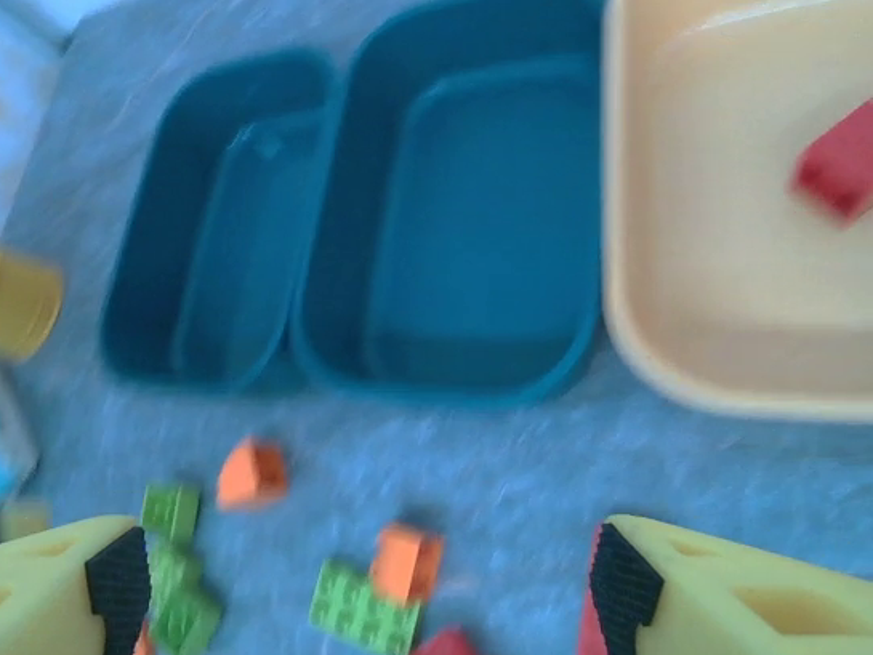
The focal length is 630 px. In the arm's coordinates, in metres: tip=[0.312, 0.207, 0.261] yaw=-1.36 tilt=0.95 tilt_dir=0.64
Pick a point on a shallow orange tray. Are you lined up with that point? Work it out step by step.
Shallow orange tray: pixel (739, 32)
Spot straight below the gripper: (629, 554)
Offset right in the image ≈ 0.096 m
Offset up in the image ≈ 0.264 m
Image right, in the arm's axes = (cos(yaw), sin(yaw)) = (cos(-1.36), sin(-1.36)) = (0.209, -0.978)
Image up, in the arm's axes = (-sin(yaw), cos(yaw)) = (0.978, 0.209)
Move = offset right * image right + offset up * image up = 0.096 * (0.209, -0.978) + 0.264 * (0.978, 0.209) = (0.278, -0.039) m
Target = tip + move = (0.312, 0.207) + (0.278, -0.039) = (0.590, 0.168) m
Length of the move = sqrt(0.278^2 + (-0.039)^2) = 0.281 m
Lined up (within 0.02 m)? 0.281 >= 0.02, so no
